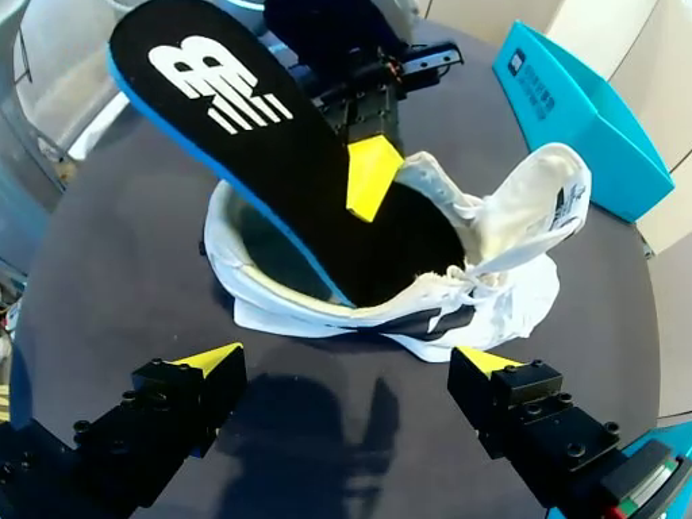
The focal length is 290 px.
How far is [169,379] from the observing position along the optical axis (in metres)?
0.064

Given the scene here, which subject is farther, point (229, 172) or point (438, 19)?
point (438, 19)

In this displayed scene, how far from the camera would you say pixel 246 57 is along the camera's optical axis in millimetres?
86

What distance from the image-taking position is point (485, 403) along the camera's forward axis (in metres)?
0.074

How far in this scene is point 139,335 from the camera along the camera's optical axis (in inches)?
7.58

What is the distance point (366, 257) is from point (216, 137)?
0.303ft

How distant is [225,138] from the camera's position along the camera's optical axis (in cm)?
8.1

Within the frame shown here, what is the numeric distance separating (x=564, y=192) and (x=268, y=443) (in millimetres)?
252

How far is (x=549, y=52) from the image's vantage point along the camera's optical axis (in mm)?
387

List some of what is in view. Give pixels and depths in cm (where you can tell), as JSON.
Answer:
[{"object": "shoe", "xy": [466, 300]}, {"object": "insole", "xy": [264, 129], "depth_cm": 9.5}]

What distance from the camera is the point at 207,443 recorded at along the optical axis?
0.226ft

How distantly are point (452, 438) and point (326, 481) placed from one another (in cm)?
10.8

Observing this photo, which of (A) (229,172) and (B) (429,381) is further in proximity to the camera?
(B) (429,381)

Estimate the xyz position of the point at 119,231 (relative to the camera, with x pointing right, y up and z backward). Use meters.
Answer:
(-0.233, 0.025, -0.224)

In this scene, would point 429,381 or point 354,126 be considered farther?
point 429,381

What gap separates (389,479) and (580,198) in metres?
0.231

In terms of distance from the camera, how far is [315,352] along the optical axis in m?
0.212

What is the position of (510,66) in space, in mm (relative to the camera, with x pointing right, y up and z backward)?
(327, 378, -398)
